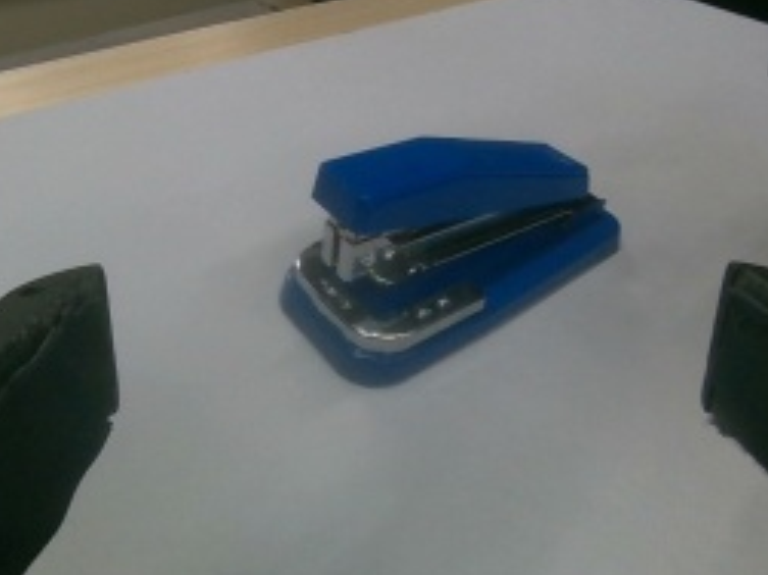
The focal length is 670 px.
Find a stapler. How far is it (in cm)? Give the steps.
Location: (466, 224)
Edges: (288, 316), (561, 153)
Size in pixels = √((561 - 288)² + (316 - 153)²) = 318 px
Physical size ≈ 11.7 cm
Distance from the camera = focal length · physical size / size in pixels = 670 · 11.7 / 318 = 24.7 cm
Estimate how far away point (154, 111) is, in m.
0.330
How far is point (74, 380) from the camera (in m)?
0.077
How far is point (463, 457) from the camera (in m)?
0.187
